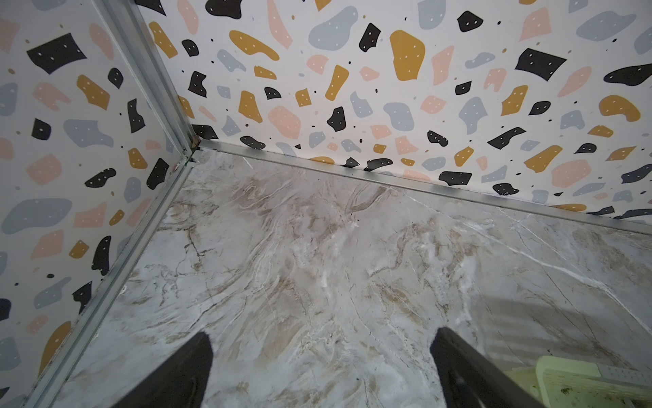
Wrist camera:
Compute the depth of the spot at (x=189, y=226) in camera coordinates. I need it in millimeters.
Around 349 mm.
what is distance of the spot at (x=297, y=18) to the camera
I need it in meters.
Around 0.278 m.
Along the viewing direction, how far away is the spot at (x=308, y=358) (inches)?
Around 10.9 in.
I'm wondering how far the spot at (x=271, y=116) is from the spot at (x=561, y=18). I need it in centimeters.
Around 37.7 cm.
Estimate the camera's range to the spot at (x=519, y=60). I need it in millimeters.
Around 277 mm.
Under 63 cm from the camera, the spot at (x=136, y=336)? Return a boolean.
True
